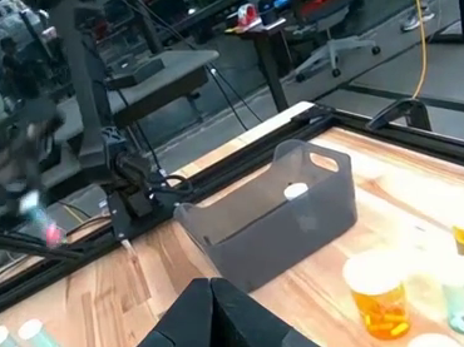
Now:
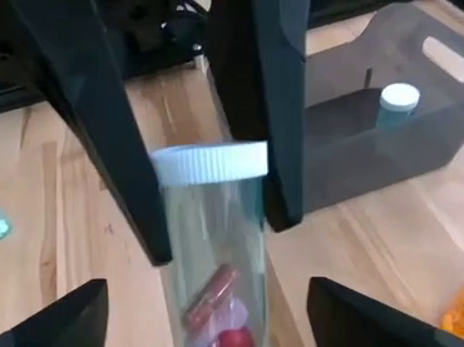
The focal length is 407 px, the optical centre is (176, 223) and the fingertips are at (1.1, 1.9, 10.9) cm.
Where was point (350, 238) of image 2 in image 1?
[297, 290]
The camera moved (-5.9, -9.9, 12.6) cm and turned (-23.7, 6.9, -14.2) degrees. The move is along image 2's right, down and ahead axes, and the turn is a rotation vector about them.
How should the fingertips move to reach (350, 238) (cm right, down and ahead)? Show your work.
Same point in image 1: (297, 290)
Lens distortion: small
Without the rotation = (297, 290) rotated by (23.7, -6.9, 14.2) degrees = (247, 142)
Shift in x = 247 − 350 = -103 px
Pixels from centre = 247 − 176 = 71 px
Depth = (focal length × move right − pixels from centre × move ahead) / shift = (407 × (-5.9) − 71 × 12.6) / (-103) = (-2401.3 − 894.6) / (-103) = -3295.9 / (-103) = 32.0 cm
Right of the camera = (x − centre x) × depth / focal length = (350 − 176) × 32.0 / 407 = 13.7 cm
Down from the camera = (y − centre y) × depth / focal length = (238 − 223) × 32.0 / 407 = 1.2 cm
From the fingertips = (right, down, depth) − fingertips = (13.7, 1.2, 32.0) − (1.1, 1.9, 10.9) = (12.6, -0.7, 21.1) cm
Between the fingers? no
